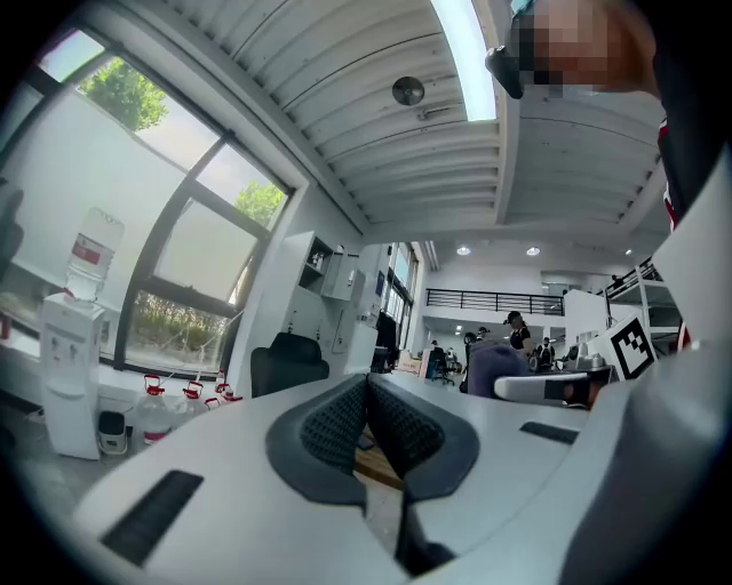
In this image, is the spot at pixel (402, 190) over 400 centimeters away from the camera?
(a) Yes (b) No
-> b
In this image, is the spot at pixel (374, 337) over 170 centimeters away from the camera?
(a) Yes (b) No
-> a
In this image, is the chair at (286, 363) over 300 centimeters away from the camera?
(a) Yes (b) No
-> b
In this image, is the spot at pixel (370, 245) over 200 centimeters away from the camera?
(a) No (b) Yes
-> b
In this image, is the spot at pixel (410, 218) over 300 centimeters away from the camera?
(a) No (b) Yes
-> a
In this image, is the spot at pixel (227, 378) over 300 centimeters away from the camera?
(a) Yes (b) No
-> b
